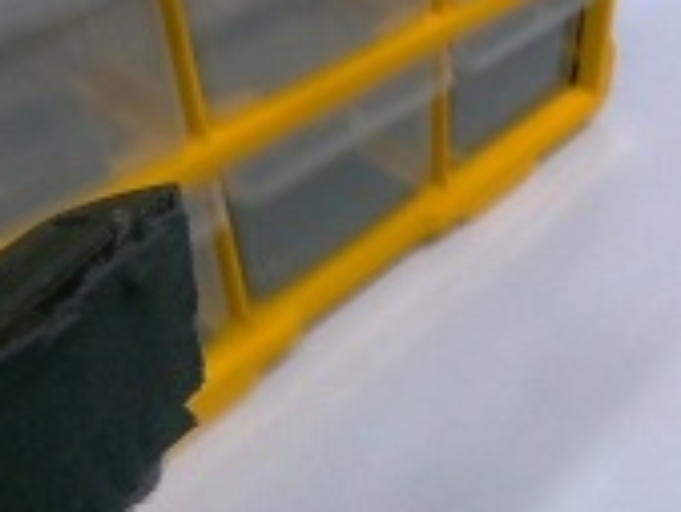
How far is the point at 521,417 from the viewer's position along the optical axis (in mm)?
362

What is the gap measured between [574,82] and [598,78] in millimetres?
15

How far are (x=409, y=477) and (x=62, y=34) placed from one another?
0.20 metres

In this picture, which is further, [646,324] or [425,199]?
[425,199]

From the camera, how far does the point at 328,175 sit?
37.1 cm

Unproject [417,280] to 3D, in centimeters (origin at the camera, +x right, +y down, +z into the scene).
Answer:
(3.7, 1.1, 42.0)

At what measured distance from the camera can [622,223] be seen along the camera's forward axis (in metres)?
0.44

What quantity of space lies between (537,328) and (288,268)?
11.4 cm

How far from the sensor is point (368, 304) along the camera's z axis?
0.41m

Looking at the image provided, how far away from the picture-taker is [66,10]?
0.26m

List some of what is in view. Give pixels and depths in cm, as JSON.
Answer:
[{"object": "cabinet", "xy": [195, 10], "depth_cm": 28.7}]

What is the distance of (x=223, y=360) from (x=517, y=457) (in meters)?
0.12

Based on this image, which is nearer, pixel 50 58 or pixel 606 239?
pixel 50 58

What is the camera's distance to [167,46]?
28.6 cm

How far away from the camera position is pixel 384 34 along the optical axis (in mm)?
355

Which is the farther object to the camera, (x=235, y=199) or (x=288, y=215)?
(x=288, y=215)

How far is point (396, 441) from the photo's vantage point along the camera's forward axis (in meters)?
0.36

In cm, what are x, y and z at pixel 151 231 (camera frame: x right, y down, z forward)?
(-1.7, -0.2, 8.8)
